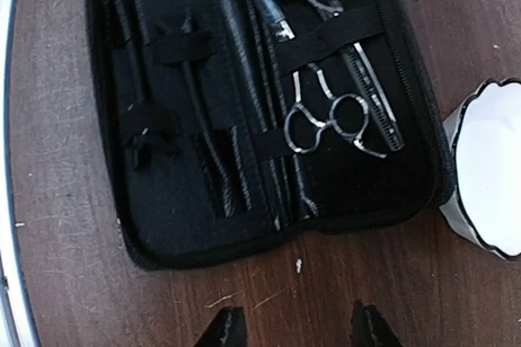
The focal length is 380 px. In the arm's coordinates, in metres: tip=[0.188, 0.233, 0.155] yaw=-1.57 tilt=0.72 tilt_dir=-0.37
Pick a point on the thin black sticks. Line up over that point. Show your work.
Thin black sticks: pixel (201, 114)
Where the gripper would land: (230, 262)
Error right in the image ≈ -0.020 m
Error up in the image ≈ 0.091 m
Image right, in the arm's axes = (cos(yaw), sin(yaw)) = (cos(-1.57), sin(-1.57)) = (0.001, -1.000)
Image up, in the arm's axes = (-sin(yaw), cos(yaw)) = (1.000, 0.001)
Move = error right * image right + error up * image up = -0.020 * (0.001, -1.000) + 0.091 * (1.000, 0.001) = (0.091, 0.020) m
Goal = tip + move = (0.188, 0.233) + (0.091, 0.020) = (0.279, 0.253) m
Length of the move = sqrt(0.091^2 + 0.020^2) = 0.093 m
Already lined up (within 0.02 m)? 0.093 >= 0.02, so no
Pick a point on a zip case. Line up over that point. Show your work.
Zip case: pixel (152, 223)
Where the gripper would land: (230, 262)
Error right in the image ≈ -0.048 m
Error up in the image ≈ 0.023 m
Image right, in the arm's axes = (cos(yaw), sin(yaw)) = (cos(-1.57), sin(-1.57)) = (0.001, -1.000)
Image up, in the arm's axes = (-sin(yaw), cos(yaw)) = (1.000, 0.001)
Move = error right * image right + error up * image up = -0.048 * (0.001, -1.000) + 0.023 * (1.000, 0.001) = (0.023, 0.048) m
Goal = tip + move = (0.188, 0.233) + (0.023, 0.048) = (0.211, 0.281) m
Length of the move = sqrt(0.023^2 + 0.048^2) = 0.053 m
Already lined up (within 0.02 m)? 0.053 >= 0.02, so no
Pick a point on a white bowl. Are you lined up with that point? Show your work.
White bowl: pixel (508, 168)
Where the gripper would land: (230, 262)
Error right in the image ≈ 0.195 m
Error up in the image ≈ 0.053 m
Image right, in the arm's axes = (cos(yaw), sin(yaw)) = (cos(-1.57), sin(-1.57)) = (0.001, -1.000)
Image up, in the arm's axes = (-sin(yaw), cos(yaw)) = (1.000, 0.001)
Move = error right * image right + error up * image up = 0.195 * (0.001, -1.000) + 0.053 * (1.000, 0.001) = (0.053, -0.195) m
Goal = tip + move = (0.188, 0.233) + (0.053, -0.195) = (0.241, 0.038) m
Length of the move = sqrt(0.053^2 + (-0.195)^2) = 0.202 m
Lined up (within 0.02 m)? 0.202 >= 0.02, so no
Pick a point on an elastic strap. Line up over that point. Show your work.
Elastic strap: pixel (337, 27)
Where the gripper would land: (230, 262)
Error right in the image ≈ 0.049 m
Error up in the image ≈ 0.130 m
Image right, in the arm's axes = (cos(yaw), sin(yaw)) = (cos(-1.57), sin(-1.57)) = (0.001, -1.000)
Image up, in the arm's axes = (-sin(yaw), cos(yaw)) = (1.000, 0.001)
Move = error right * image right + error up * image up = 0.049 * (0.001, -1.000) + 0.130 * (1.000, 0.001) = (0.130, -0.049) m
Goal = tip + move = (0.188, 0.233) + (0.130, -0.049) = (0.318, 0.184) m
Length of the move = sqrt(0.130^2 + (-0.049)^2) = 0.139 m
Already lined up (within 0.02 m)? 0.139 >= 0.02, so no
